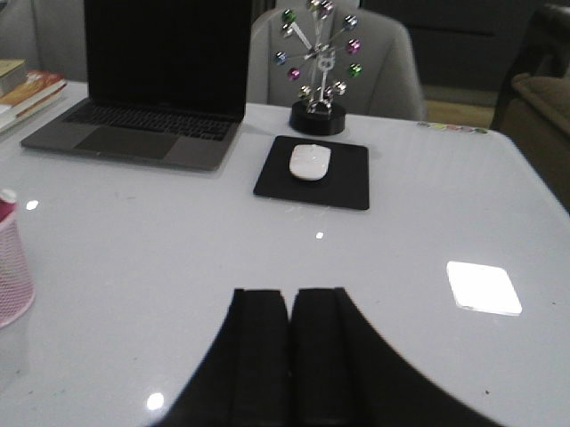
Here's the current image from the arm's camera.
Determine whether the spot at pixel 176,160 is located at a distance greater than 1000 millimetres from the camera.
No
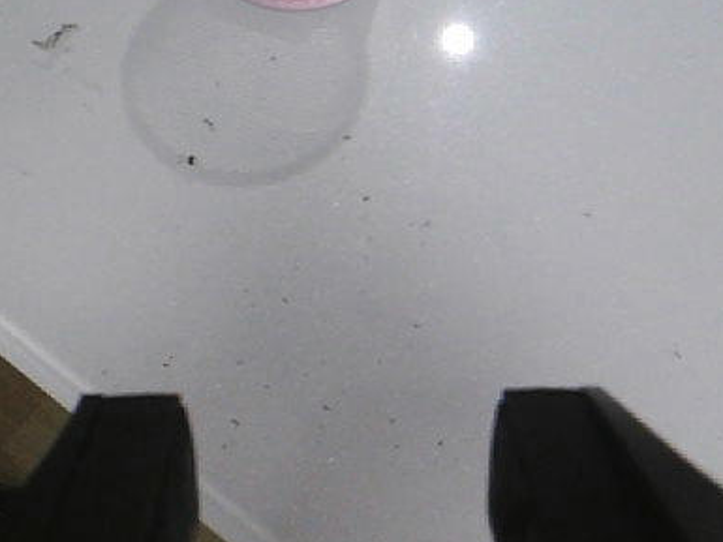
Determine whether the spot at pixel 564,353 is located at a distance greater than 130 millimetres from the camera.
Yes
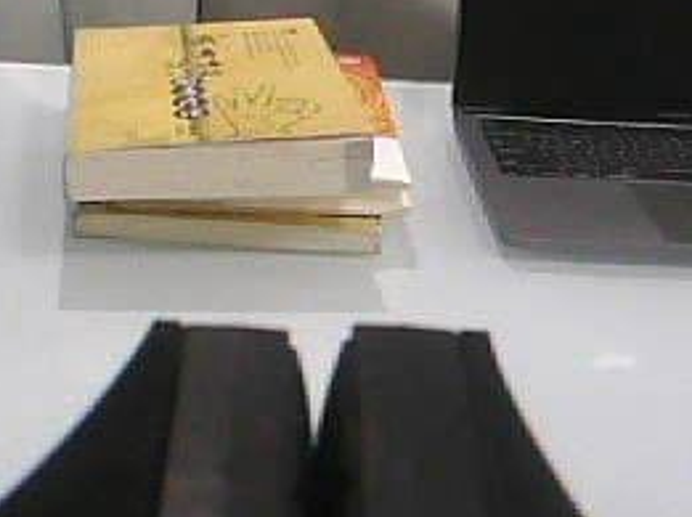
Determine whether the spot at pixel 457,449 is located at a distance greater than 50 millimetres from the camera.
Yes
